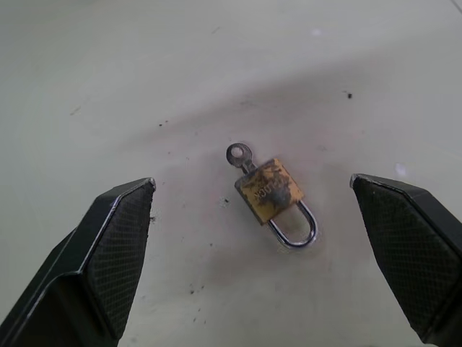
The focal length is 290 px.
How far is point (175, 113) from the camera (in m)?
0.153
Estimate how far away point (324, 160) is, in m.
0.139
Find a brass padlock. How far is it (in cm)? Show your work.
Position in the image: (268, 189)
Edges: (234, 144), (308, 244)
Apparent size = √((308 - 234)² + (244 - 144)²) = 124 px
Real size ≈ 5.8 cm
Distance from the camera = focal length · real size / apparent size = 290 · 5.8 / 124 = 13.6 cm
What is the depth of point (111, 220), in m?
0.068
